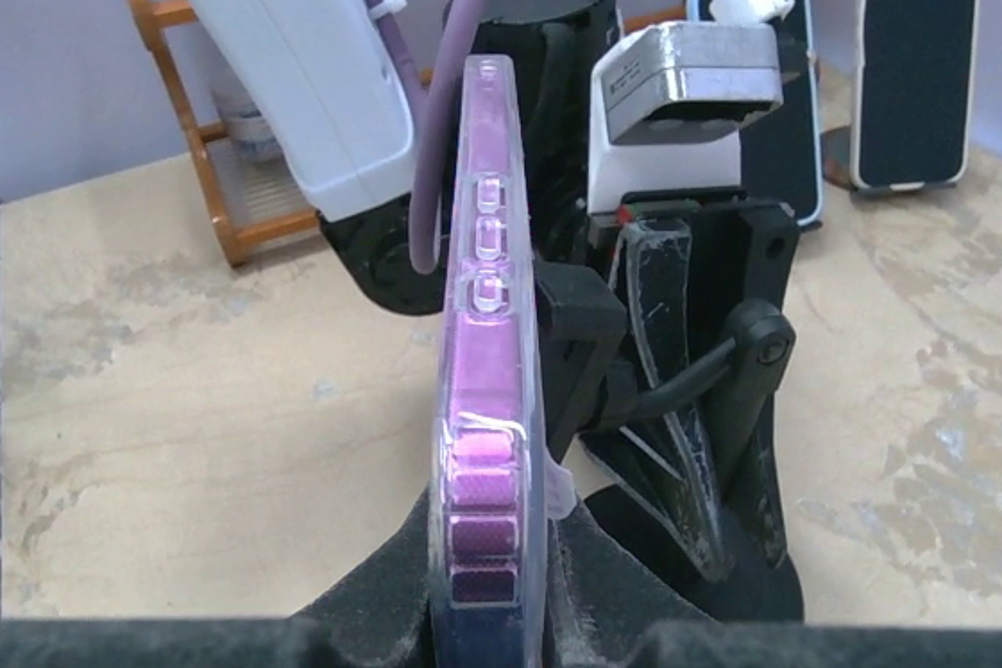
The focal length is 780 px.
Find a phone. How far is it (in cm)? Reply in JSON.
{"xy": [888, 156], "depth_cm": 52.6}
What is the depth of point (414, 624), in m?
0.08
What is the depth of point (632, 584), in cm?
8.8
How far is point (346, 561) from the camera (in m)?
0.37
